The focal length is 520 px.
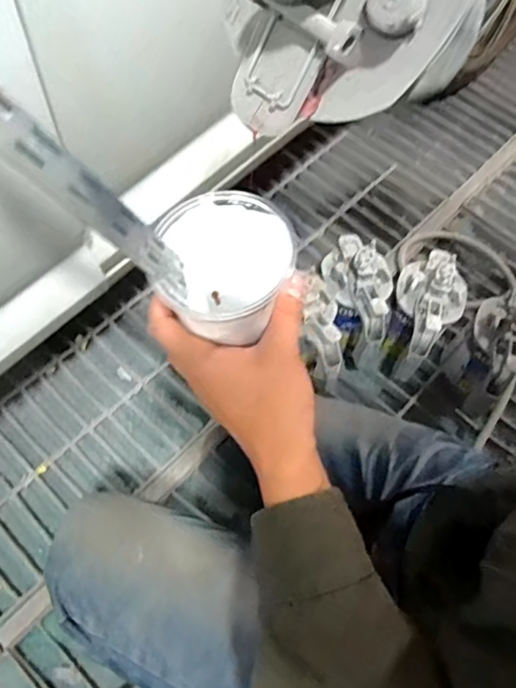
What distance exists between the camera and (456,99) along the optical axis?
1.29 metres

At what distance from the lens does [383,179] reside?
3.758 feet

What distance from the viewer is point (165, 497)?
31.81 inches

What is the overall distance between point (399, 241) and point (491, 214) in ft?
0.71

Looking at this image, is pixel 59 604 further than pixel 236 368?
Yes

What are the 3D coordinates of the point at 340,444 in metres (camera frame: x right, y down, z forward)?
(0.096, 0.123, 0.631)

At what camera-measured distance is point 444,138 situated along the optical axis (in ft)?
4.04

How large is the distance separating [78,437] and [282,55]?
723 mm

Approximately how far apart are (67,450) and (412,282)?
24.15 inches

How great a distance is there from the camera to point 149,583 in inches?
16.59

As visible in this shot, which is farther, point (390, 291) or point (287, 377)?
point (390, 291)

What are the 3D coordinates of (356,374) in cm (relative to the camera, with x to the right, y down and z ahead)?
(17.4, 5.8, 96.3)

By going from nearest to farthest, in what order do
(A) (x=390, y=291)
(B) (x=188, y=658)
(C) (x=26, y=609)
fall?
1. (B) (x=188, y=658)
2. (C) (x=26, y=609)
3. (A) (x=390, y=291)

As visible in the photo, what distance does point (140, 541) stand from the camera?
0.44 meters

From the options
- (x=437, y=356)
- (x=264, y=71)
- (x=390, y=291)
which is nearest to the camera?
(x=264, y=71)

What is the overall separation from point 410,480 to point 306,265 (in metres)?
0.59

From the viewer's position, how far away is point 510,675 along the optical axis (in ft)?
0.87

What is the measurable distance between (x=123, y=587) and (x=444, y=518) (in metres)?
0.27

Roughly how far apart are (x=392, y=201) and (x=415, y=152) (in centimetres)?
13.7

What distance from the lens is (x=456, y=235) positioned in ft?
3.62

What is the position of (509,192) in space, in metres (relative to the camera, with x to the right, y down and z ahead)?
(0.520, -0.313, 1.172)

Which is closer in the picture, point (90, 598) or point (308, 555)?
point (308, 555)

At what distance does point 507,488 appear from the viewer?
0.43 meters
